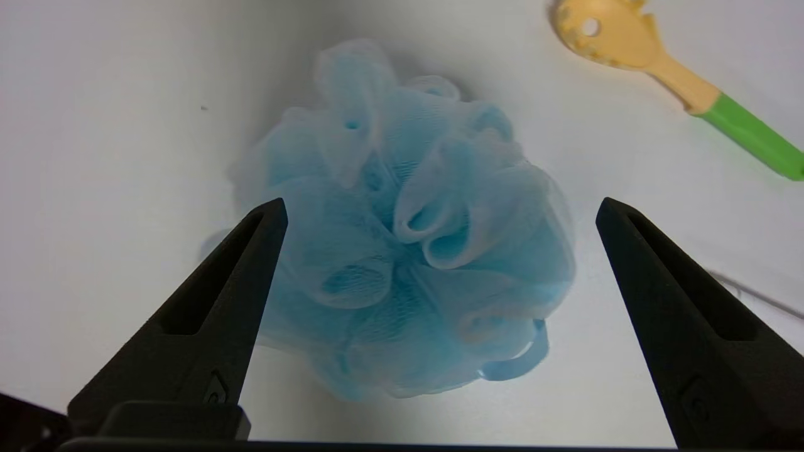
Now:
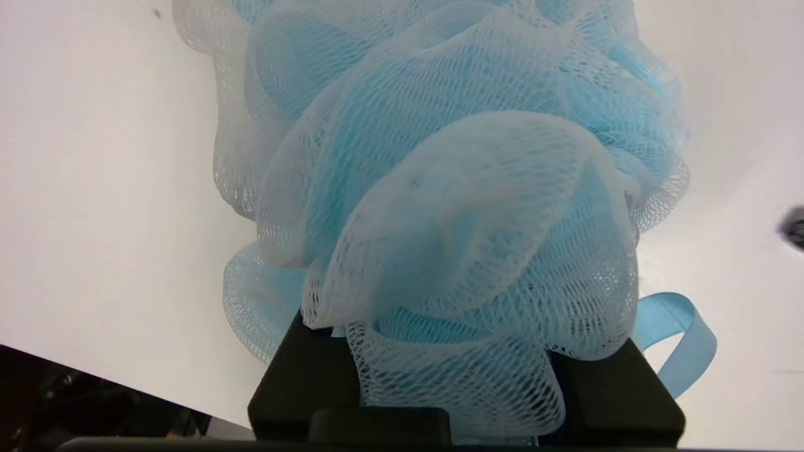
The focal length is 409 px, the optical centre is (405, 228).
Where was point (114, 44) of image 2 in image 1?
[165, 127]
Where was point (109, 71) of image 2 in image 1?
[157, 147]
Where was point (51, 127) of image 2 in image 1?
[98, 189]
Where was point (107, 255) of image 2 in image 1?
[124, 298]
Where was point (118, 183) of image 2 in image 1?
[147, 235]
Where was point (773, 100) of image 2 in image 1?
[642, 181]
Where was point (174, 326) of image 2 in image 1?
hidden
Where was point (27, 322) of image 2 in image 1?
[30, 365]
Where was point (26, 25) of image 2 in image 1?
[98, 112]
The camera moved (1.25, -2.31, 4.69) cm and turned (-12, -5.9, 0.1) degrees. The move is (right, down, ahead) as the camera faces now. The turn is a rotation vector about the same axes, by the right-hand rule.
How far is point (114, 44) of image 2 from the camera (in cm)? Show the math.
Match in image 1: (165, 127)
Lens distortion: small
With the camera's turn undone = (165, 127) rotated by (12, 5.9, -0.1) degrees = (203, 39)
Disparity in x = 203 − 114 = 89 px
Pixels from centre = 203 − 405 = -202 px
Depth = (focal length × move right − pixels from centre × move ahead) / disparity = (409 × 1.25 − (-202) × 4.69) / 89 = (511.25 − (-947.38)) / 89 = 1458.63 / 89 = 16.4 cm
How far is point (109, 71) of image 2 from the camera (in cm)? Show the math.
Match in image 1: (157, 147)
Lens distortion: small
With the camera's turn undone = (157, 147) rotated by (12, 5.9, -0.1) degrees = (198, 61)
Disparity in x = 198 − 109 = 89 px
Pixels from centre = 198 − 405 = -207 px
Depth = (focal length × move right − pixels from centre × move ahead) / disparity = (409 × 1.25 − (-207) × 4.69) / 89 = (511.25 − (-970.83)) / 89 = 1482.08 / 89 = 16.7 cm
